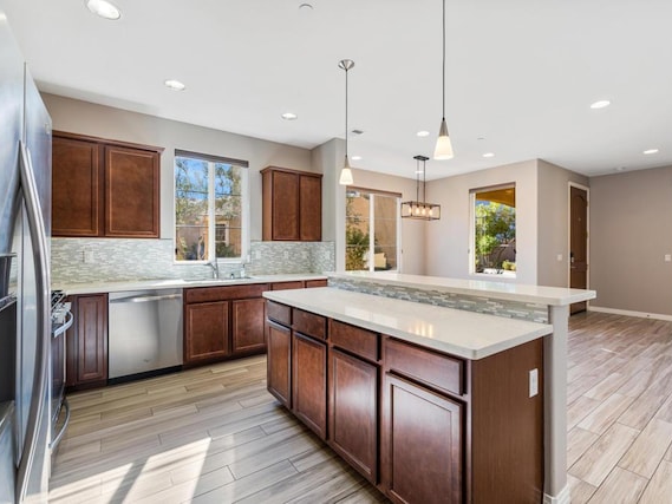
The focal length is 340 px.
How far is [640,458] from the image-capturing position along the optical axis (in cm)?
208

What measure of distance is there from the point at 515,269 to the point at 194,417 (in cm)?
533

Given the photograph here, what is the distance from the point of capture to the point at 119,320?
3203 millimetres

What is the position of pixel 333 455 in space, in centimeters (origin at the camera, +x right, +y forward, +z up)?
(-1, 216, -129)

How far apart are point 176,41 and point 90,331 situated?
2512 mm

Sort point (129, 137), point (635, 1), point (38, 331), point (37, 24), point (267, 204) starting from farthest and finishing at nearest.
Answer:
1. point (267, 204)
2. point (129, 137)
3. point (37, 24)
4. point (635, 1)
5. point (38, 331)

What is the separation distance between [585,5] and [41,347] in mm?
3172

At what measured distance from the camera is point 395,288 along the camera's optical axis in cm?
255

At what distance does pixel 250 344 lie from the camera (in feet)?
13.0

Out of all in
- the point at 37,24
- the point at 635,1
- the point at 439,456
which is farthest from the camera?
the point at 37,24

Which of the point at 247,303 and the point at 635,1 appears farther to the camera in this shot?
the point at 247,303

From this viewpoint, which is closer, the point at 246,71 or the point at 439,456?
the point at 439,456

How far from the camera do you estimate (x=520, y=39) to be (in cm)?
238

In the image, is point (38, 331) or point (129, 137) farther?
point (129, 137)

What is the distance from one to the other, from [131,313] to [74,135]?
174cm

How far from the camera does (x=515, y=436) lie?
1516 millimetres

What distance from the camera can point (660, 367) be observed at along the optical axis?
3542 millimetres

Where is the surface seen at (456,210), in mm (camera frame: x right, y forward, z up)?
(2398, 6671, 819)

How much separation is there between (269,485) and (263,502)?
0.12 meters

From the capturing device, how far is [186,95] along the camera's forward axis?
339cm

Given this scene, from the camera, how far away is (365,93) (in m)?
3.28

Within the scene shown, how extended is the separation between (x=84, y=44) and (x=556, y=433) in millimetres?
3938

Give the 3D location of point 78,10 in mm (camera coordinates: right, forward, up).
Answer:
(-1641, 2216, 1547)
